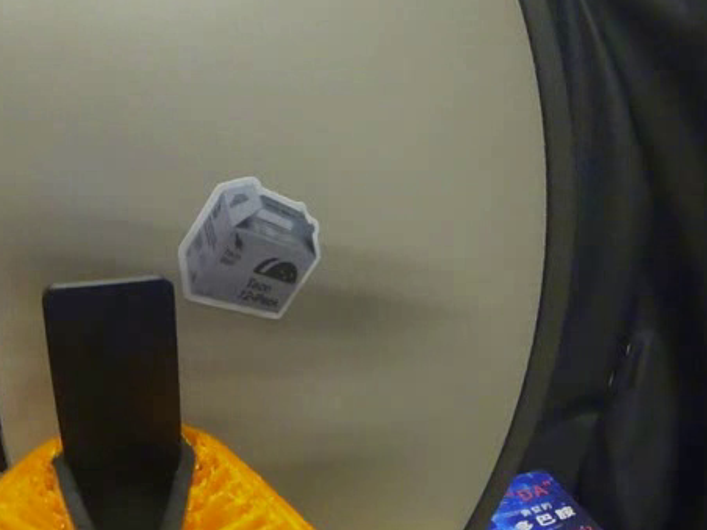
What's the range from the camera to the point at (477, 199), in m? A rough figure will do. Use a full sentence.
The z-distance from the camera to the point at (477, 199) is 0.23m.

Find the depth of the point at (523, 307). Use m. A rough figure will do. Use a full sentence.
The z-distance from the camera to the point at (523, 307) is 0.25m.

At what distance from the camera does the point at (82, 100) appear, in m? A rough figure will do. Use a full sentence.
As far as I can tell, the point at (82, 100) is 0.14m from the camera.

